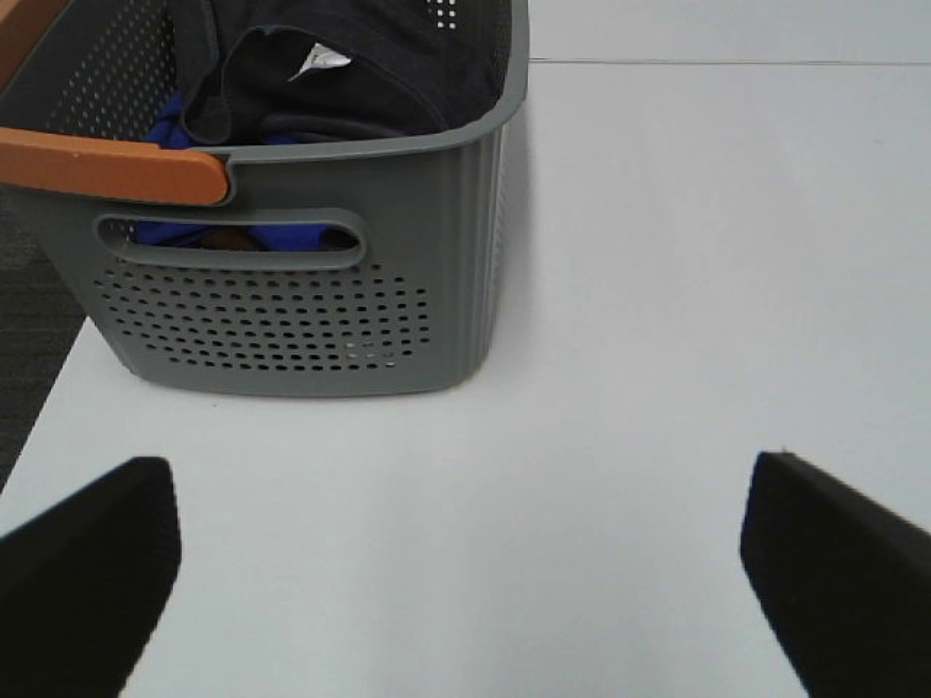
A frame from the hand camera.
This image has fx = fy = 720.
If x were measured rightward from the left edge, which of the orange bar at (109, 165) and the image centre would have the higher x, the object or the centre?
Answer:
the centre
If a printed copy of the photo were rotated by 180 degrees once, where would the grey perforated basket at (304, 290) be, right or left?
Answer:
right
